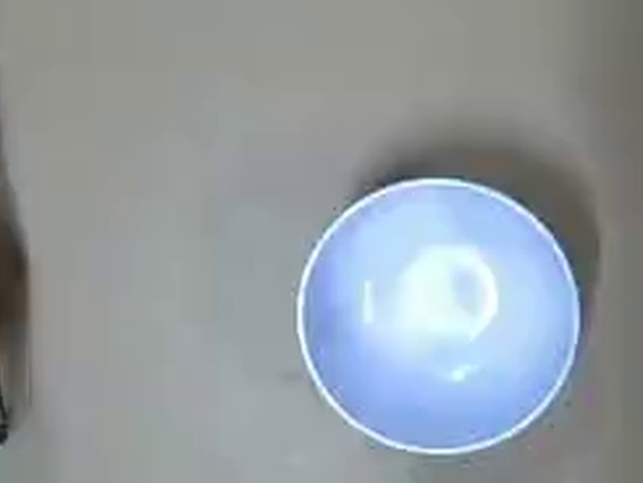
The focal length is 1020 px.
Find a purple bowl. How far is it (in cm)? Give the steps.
Position in the image: (436, 318)
Edge pixels: (297, 317), (581, 317)
Apparent size = 581 − 297 = 284 px
Real size ≈ 14.0 cm
Depth = focal length × real size / apparent size = 1020 × 14.0 / 284 = 50.3 cm
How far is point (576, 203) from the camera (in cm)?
52.4
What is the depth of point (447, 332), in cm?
53.2
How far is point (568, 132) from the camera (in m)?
0.517
